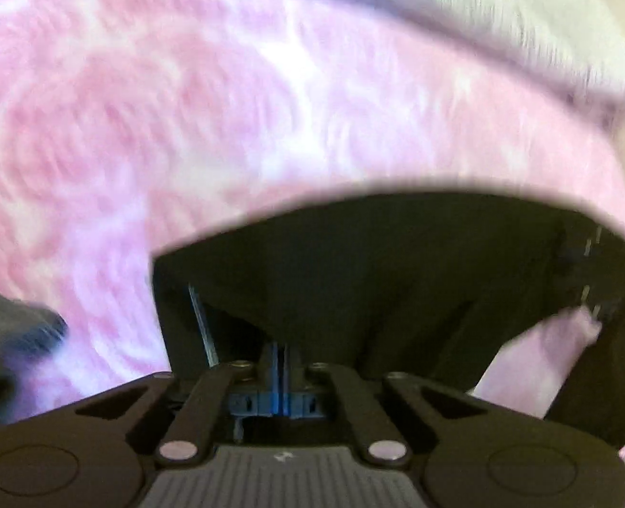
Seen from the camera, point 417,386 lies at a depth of 8.8 centimeters.
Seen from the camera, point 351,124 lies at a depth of 36.6 centimeters.
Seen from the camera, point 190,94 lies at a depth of 28.5 centimeters.
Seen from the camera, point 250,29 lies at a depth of 32.7 centimeters.
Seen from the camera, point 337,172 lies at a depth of 34.0 centimeters.
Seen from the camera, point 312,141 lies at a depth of 33.6 centimeters.
